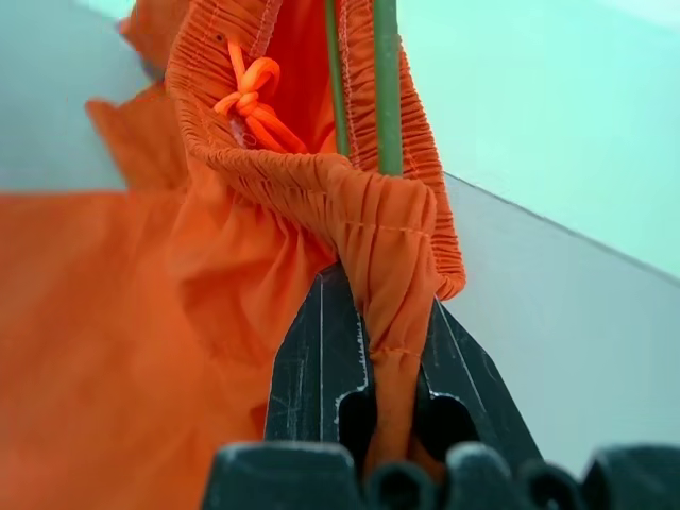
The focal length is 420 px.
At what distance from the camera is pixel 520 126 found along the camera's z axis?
39.5 cm

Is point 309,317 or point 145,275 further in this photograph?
point 145,275

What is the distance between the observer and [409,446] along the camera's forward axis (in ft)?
0.204

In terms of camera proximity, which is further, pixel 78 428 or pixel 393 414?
pixel 78 428

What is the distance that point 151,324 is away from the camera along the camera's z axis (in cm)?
20.3

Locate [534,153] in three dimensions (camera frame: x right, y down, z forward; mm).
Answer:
(182, -91, 378)

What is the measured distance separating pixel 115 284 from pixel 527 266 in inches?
10.66

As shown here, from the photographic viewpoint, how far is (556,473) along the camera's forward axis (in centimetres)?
5.1

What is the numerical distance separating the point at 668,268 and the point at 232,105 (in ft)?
1.173

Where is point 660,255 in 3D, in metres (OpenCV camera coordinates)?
(0.263, 0.001, 0.333)

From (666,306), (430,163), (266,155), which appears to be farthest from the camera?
(666,306)

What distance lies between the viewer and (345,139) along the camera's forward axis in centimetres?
11.5

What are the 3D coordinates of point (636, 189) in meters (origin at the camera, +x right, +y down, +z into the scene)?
(0.273, -0.058, 0.373)

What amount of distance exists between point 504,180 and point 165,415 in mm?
305

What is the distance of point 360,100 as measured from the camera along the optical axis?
0.111 meters

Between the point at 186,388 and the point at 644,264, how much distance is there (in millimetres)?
344

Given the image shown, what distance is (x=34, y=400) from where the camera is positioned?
191mm

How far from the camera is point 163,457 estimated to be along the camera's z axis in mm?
184

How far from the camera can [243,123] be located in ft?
0.478

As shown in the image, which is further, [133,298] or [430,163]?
[133,298]

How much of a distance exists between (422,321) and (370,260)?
0.041 feet

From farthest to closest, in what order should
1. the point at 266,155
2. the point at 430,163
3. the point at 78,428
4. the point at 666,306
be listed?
the point at 666,306 > the point at 78,428 > the point at 430,163 > the point at 266,155

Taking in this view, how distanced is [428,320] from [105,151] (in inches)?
10.77
